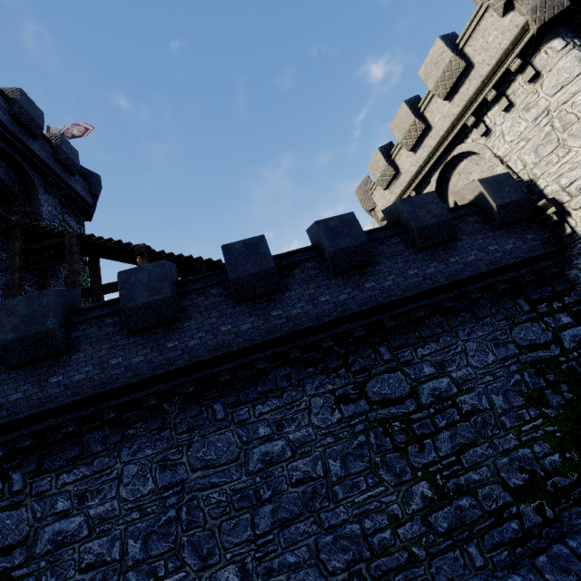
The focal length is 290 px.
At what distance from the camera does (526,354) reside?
877 cm

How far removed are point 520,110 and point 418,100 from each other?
4.98 m

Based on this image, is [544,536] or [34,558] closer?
[34,558]

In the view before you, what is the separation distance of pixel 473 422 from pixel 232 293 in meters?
7.64

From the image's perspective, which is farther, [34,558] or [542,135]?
[542,135]

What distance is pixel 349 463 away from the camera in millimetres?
7500

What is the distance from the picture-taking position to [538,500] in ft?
24.0

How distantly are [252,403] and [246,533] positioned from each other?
9.38 ft

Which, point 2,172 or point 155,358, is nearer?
point 155,358

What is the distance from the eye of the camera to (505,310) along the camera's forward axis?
30.5 feet

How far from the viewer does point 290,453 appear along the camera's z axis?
7.54m

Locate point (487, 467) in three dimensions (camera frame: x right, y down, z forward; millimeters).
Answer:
(5127, 4606, 7578)

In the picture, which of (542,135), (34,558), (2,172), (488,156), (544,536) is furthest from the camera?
(2,172)

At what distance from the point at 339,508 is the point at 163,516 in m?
4.24

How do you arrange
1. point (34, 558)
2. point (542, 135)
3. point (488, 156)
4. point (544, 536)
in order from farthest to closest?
point (488, 156), point (542, 135), point (544, 536), point (34, 558)

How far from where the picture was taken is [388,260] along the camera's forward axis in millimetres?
9297

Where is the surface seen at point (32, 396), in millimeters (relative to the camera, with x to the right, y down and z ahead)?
(-6571, 2691, 7391)

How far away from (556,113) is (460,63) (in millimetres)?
3900

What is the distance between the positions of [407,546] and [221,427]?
17.2 ft

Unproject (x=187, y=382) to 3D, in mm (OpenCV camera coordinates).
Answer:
(-2749, 2458, 7750)

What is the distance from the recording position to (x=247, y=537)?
6.83m

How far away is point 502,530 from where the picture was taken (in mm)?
7059

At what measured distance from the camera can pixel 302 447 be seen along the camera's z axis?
761 cm
